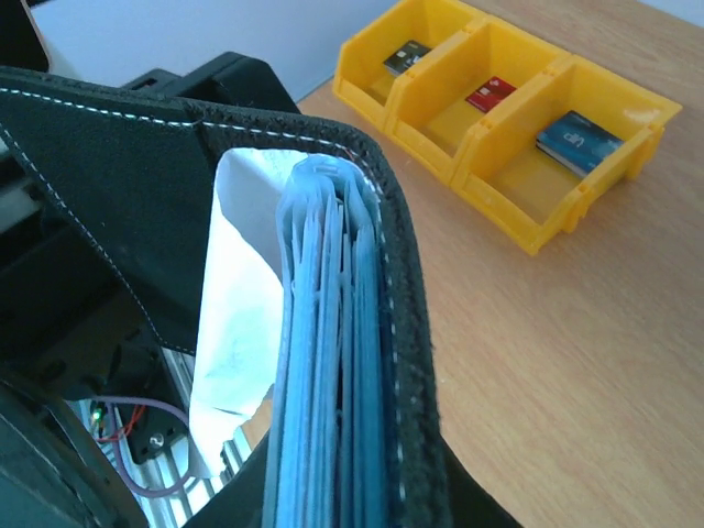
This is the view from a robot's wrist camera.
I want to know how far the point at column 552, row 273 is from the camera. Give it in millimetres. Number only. 432
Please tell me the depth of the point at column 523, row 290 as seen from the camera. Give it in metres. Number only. 0.433
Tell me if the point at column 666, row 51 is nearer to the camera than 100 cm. yes
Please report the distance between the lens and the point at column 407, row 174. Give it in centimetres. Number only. 53.8
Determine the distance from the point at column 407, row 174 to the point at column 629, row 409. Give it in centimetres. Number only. 33.6
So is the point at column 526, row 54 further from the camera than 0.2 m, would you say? yes
